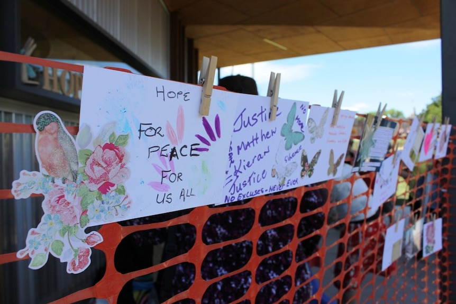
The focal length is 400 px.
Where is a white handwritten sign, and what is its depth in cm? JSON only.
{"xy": [161, 138], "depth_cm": 43.8}
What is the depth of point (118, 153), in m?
0.407
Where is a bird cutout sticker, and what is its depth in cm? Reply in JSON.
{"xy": [73, 190], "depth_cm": 38.4}
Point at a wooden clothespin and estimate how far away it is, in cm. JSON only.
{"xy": [207, 83], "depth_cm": 45.9}
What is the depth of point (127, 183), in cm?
41.6
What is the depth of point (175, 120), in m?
0.448
